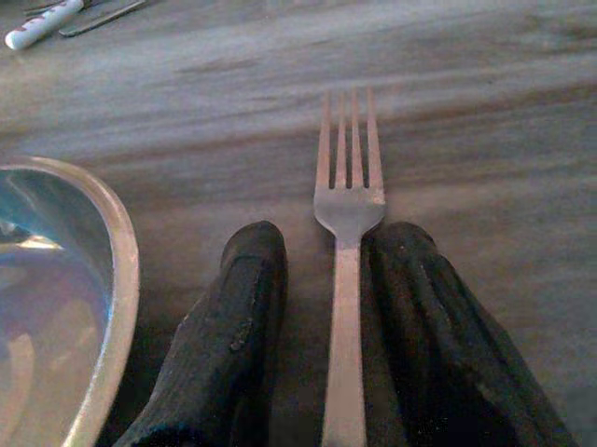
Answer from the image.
What's the spatial distance between the spot at (x=380, y=368) and the fork at pixel (x=346, y=242)? 3.7 centimeters
Please estimate how far the spot at (x=533, y=20) lies from the spot at (x=556, y=299). 17.5 centimeters
distance camera the fork at pixel (x=346, y=242) 11.2 centimeters
Can you tell how far the spot at (x=229, y=272) is from the camera? 7.7 centimeters
Along the viewing direction, how far away is the spot at (x=309, y=193)? 13.4 centimeters
Does the camera see the spot at (x=380, y=368) from a shorter distance than the spot at (x=321, y=67)? yes
Does the spot at (x=556, y=299) or the spot at (x=436, y=345) sit farther from the camera? the spot at (x=556, y=299)
Give me the range from the camera to the spot at (x=533, y=20). 19.9 centimeters
